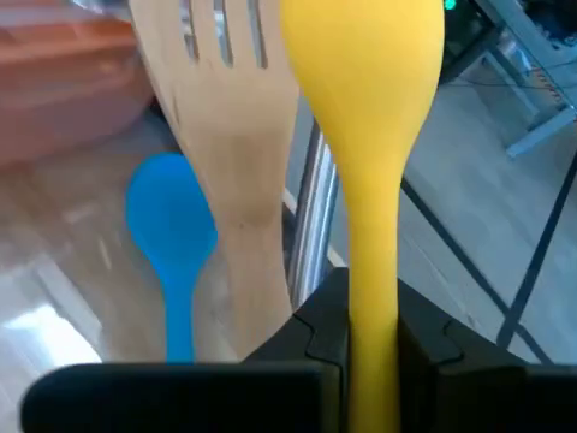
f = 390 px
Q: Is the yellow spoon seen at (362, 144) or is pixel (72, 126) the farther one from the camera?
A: Pixel (72, 126)
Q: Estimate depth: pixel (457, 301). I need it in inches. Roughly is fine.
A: 63 in
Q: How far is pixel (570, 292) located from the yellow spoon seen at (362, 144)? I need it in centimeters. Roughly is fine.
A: 257 cm
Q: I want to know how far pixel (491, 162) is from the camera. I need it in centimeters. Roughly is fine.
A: 234 cm
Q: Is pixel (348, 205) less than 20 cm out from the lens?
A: Yes
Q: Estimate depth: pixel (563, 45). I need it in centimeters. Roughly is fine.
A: 217 cm
